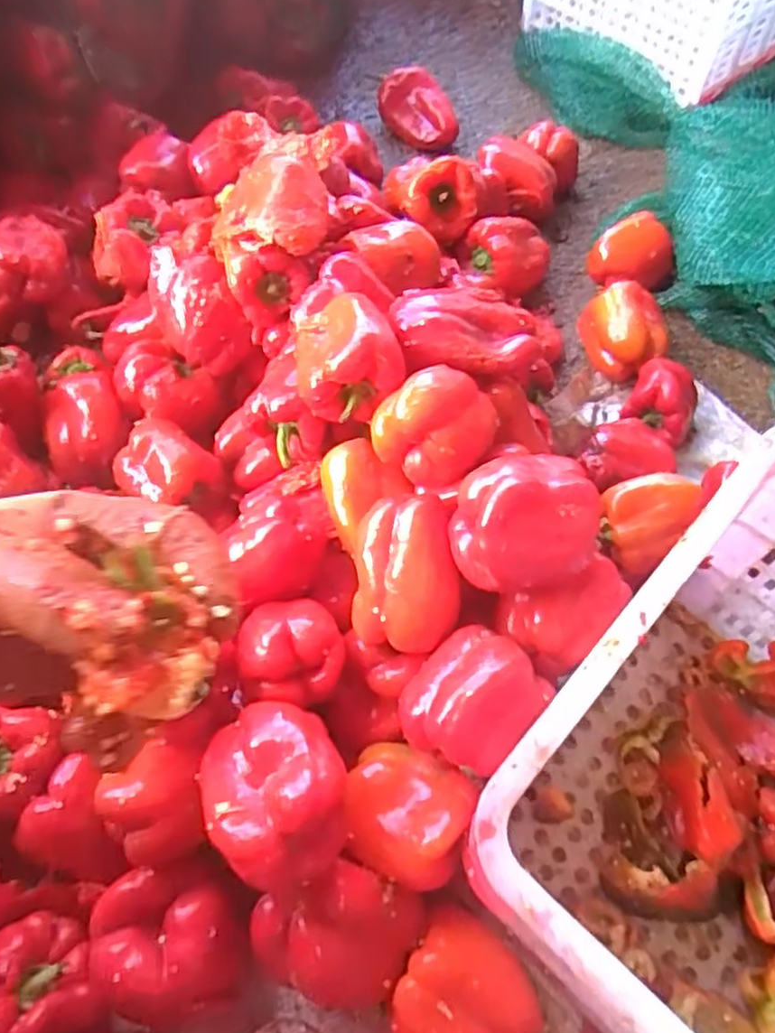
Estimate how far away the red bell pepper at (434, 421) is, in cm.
57.3
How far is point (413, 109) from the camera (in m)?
1.03
